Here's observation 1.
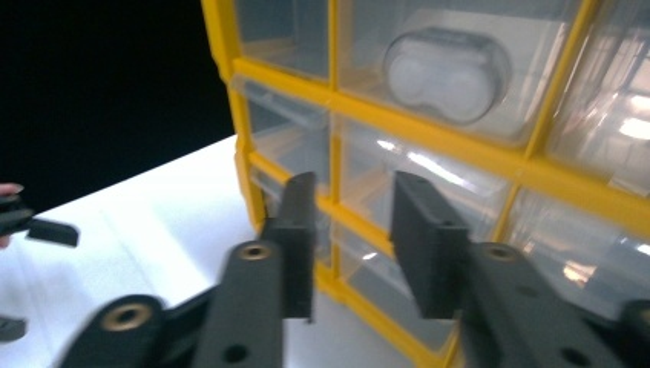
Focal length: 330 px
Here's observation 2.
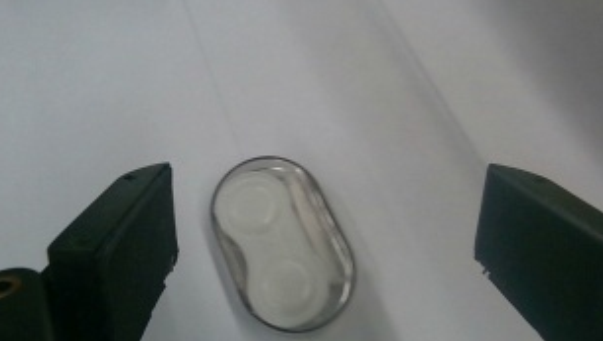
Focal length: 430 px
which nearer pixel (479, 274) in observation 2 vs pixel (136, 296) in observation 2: Pixel (136, 296) in observation 2
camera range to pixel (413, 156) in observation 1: 194 mm
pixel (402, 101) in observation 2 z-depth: 194 mm
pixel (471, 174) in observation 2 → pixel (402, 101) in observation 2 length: 44 mm
